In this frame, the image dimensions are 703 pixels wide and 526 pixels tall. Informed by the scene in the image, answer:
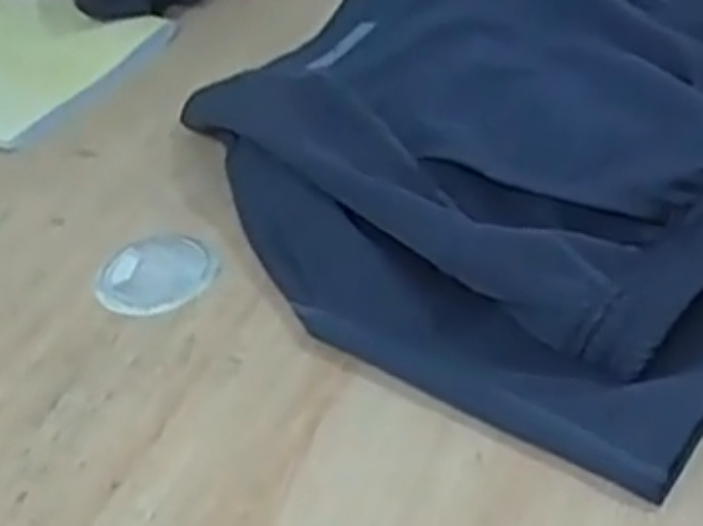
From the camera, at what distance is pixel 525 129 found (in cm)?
60.1

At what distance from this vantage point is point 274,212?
61.6 centimetres

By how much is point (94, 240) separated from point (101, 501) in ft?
0.64

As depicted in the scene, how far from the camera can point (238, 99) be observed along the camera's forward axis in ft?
2.28

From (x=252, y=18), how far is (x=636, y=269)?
45.0cm

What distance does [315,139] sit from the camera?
622 mm

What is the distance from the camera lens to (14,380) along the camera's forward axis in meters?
0.59

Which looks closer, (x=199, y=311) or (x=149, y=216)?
(x=199, y=311)

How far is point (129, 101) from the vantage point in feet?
2.51

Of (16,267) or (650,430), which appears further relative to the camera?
(16,267)

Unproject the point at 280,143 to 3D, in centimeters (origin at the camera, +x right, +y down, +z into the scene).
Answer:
(-4.0, -6.7, 62.6)

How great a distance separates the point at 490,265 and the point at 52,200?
29.7 centimetres

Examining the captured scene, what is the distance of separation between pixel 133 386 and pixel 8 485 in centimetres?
7.5

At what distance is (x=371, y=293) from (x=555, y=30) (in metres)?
0.20

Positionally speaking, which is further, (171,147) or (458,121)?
(171,147)

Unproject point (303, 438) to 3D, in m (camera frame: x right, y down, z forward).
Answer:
(-0.022, 0.082, 0.532)

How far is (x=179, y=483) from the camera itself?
522mm

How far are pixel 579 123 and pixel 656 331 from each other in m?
0.14

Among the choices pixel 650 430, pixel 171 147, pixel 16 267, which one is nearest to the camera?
pixel 650 430

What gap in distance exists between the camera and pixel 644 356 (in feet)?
1.70

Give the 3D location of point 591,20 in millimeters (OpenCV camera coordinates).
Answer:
(143, -145, 652)

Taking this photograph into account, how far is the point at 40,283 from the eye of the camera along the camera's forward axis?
0.65 metres

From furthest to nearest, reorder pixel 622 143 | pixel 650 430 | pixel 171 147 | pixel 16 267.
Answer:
pixel 171 147
pixel 16 267
pixel 622 143
pixel 650 430
